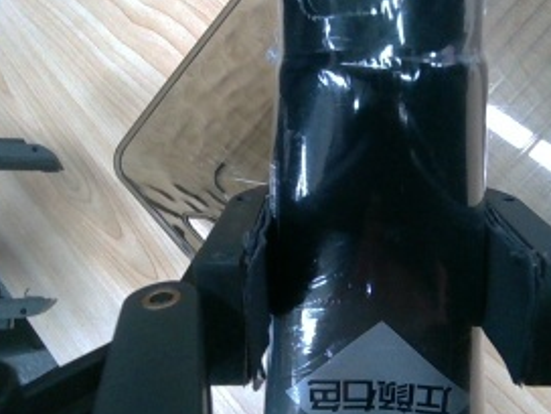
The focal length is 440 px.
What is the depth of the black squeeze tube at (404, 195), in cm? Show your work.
Actual size ~ 3.9 cm
Opposite edges: (272, 192), (478, 197)
Apparent size = sqrt((478 - 272)**2 + (197 - 192)**2) = 206 px
Distance from the camera = focal length * actual size / apparent size = 440 * 3.9 / 206 = 8.3 cm
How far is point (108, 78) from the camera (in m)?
0.30
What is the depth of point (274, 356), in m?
0.08
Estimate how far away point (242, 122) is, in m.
0.25
